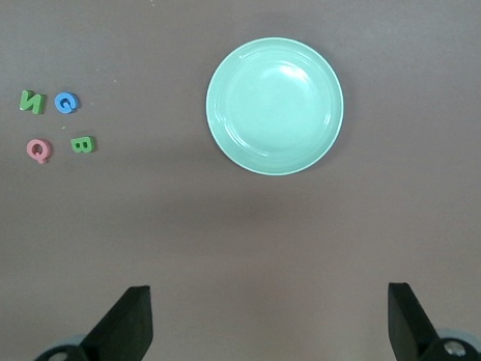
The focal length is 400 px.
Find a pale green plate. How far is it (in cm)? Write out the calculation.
Location: (275, 106)
Edges: (205, 106), (343, 106)
Size in the image = 343 - 205 = 138 px
True size: about 19.9 cm
Depth = focal length * true size / size in the image = 400 * 19.9 / 138 = 57.7 cm
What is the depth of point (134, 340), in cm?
13.3
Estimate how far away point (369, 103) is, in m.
0.596
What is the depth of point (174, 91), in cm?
60.4
